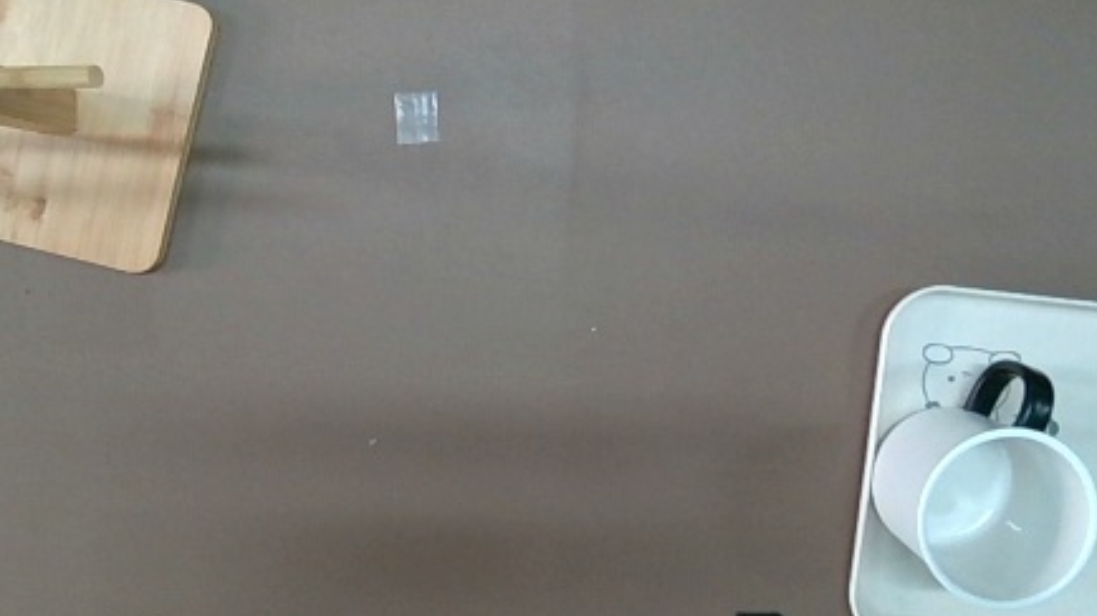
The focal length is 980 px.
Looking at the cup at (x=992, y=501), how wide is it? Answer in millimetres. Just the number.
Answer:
94
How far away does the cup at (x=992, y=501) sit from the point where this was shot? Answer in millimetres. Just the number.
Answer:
582
